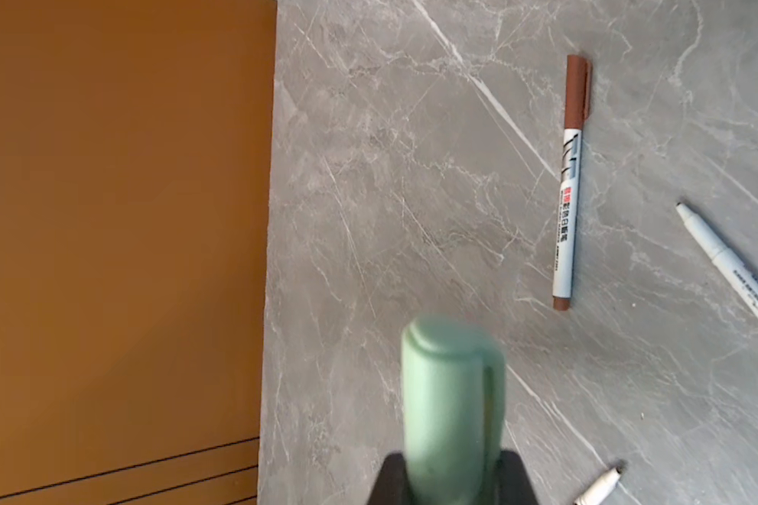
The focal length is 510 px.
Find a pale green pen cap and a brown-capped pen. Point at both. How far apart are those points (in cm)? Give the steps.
Pale green pen cap: pixel (452, 356), depth ≈ 7.5 cm
Brown-capped pen: pixel (580, 69), depth ≈ 30.1 cm
Gap in the image plane ≈ 11.5 cm
Depth gap = 30.1 − 7.5 = 22.6 cm
Total distance = √(gap in the image plane² + depth gap²) = √(11.5² + 22.6²) = 25.4 cm
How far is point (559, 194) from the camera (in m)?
0.30
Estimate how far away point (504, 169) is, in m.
0.35
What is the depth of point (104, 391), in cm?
60.8
